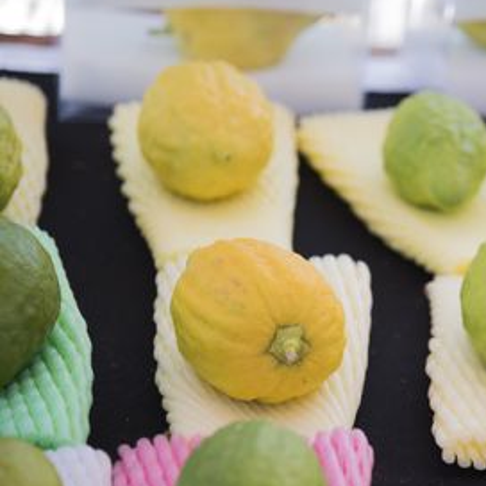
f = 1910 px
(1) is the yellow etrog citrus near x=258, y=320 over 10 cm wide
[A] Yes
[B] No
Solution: B
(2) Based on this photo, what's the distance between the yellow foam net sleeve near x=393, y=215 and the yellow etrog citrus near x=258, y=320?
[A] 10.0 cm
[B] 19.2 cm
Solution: B
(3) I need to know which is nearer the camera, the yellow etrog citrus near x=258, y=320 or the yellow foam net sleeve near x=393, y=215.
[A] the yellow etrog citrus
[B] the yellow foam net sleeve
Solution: A
